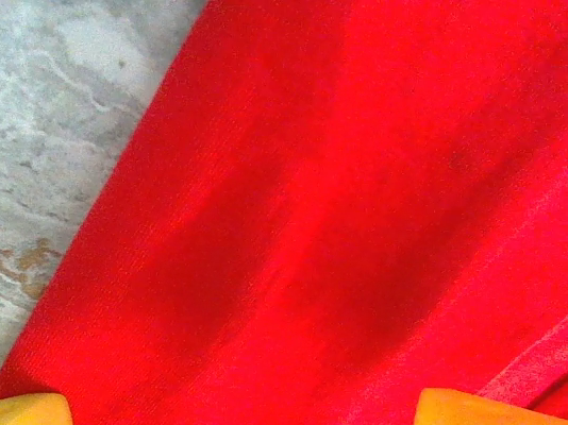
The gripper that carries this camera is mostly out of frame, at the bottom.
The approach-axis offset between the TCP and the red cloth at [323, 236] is 9 mm.
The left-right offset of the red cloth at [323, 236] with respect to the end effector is 17 mm to the right.
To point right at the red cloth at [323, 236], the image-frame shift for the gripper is up.
